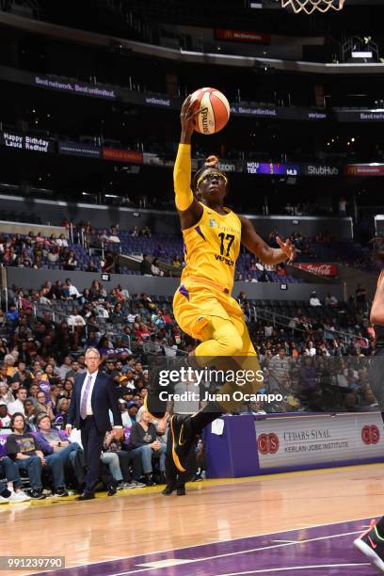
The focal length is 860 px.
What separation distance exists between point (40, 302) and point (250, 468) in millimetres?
9436

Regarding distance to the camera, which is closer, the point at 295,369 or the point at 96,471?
the point at 96,471

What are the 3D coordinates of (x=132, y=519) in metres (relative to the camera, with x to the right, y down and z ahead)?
(-0.68, 2.65, 9.91)

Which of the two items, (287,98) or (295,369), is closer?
(295,369)

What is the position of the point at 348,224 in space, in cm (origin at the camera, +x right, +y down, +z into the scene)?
(792, -321, 4369)

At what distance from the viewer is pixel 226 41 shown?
44250mm

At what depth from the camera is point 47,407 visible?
50.2ft

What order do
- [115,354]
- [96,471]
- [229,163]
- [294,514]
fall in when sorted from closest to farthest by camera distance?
[294,514] < [96,471] < [115,354] < [229,163]

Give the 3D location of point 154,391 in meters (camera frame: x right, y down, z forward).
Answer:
(-0.35, 0.97, 8.14)

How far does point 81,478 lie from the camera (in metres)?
13.2

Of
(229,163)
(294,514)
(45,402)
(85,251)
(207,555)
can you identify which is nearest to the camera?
(207,555)

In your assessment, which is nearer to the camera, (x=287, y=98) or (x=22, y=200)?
(x=22, y=200)

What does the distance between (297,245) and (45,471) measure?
92.6 feet

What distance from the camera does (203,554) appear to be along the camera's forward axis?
7.06m

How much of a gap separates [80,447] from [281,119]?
31182 mm

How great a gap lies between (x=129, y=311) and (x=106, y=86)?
601 inches

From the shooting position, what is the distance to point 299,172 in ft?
139

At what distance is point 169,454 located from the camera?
752 cm

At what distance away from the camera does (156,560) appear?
22.4 feet

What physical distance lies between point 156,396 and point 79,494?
6436 millimetres

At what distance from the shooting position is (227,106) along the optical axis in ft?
22.1

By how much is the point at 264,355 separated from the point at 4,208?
16.9 metres

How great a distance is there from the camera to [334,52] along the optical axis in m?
45.2
